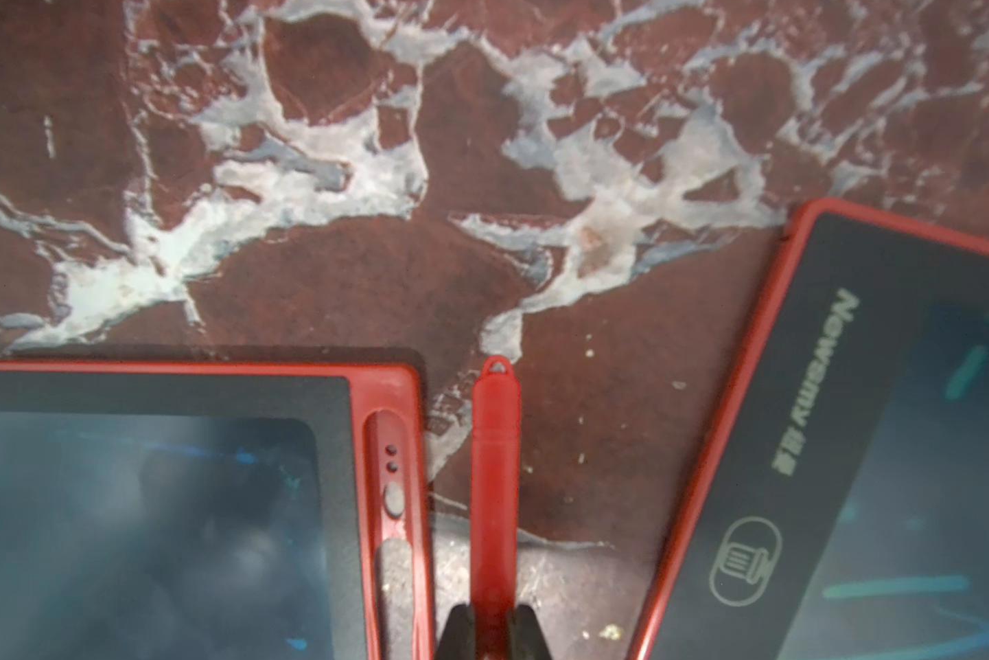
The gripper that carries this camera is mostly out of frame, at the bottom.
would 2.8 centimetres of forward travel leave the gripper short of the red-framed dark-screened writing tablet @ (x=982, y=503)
No
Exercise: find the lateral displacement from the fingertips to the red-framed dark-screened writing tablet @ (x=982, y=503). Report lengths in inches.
My estimate is 4.0 inches right.
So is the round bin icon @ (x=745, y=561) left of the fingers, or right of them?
I'm going with right.
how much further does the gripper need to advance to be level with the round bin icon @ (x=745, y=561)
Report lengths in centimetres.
Around 1.2 centimetres to go.
